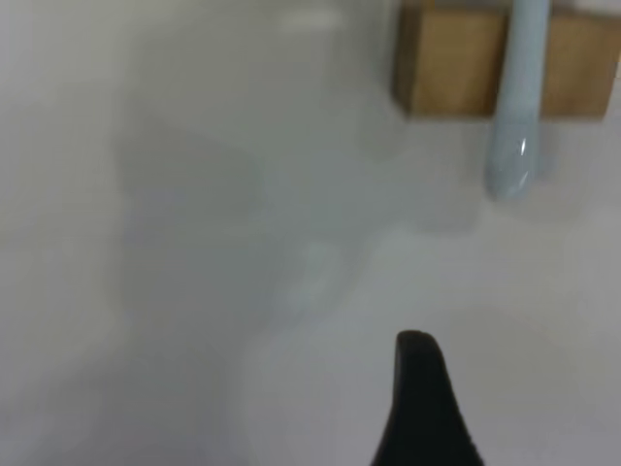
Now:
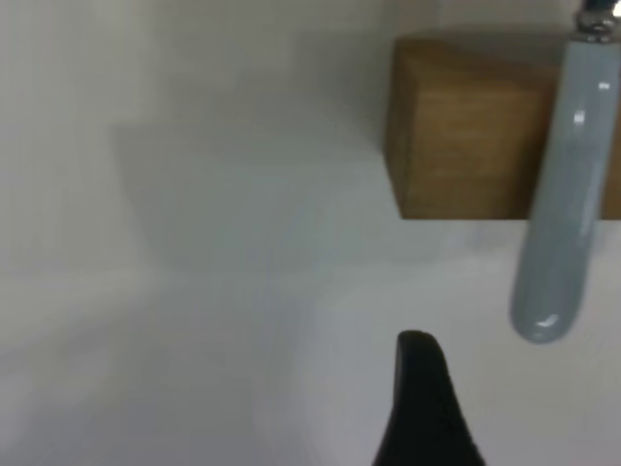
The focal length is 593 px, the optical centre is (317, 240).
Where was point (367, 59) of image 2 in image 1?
[380, 25]
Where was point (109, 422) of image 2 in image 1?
[162, 347]
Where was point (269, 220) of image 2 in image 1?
[306, 153]
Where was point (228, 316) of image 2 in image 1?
[269, 240]
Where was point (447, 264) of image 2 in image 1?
[438, 192]
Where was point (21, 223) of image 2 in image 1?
[120, 153]
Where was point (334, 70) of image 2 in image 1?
[357, 32]
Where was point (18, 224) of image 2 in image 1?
[117, 154]
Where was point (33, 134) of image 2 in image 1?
[140, 79]
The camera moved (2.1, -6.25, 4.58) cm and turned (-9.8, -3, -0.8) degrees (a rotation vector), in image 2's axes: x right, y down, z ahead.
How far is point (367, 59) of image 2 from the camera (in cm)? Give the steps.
In image 1: (380, 25)
Lens distortion: small
With the camera's turn undone = (380, 25) rotated by (9.8, 3, 0.8) degrees = (422, -100)
Shift in y = -100 - 59 = -159 px
Pixels from centre = -100 - 240 = -340 px
Depth = (focal length * move down - pixels from centre * move ahead) / shift = (593 * (-6.25) - (-340) * 4.58) / (-159) = (-3706.25 - (-1557.2)) / (-159) = -2149.05 / (-159) = 13.5 cm
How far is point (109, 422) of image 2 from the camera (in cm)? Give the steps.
In image 1: (162, 347)
Lens distortion: small
With the camera's turn undone = (162, 347) rotated by (9.8, 3, 0.8) degrees = (196, 242)
Shift in y = 242 - 422 = -180 px
Pixels from centre = 242 - 240 = 2 px
Depth = (focal length * move down - pixels from centre * move ahead) / shift = (593 * (-6.25) - 2 * 4.58) / (-180) = (-3706.25 - 9.16) / (-180) = -3715.41 / (-180) = 20.6 cm
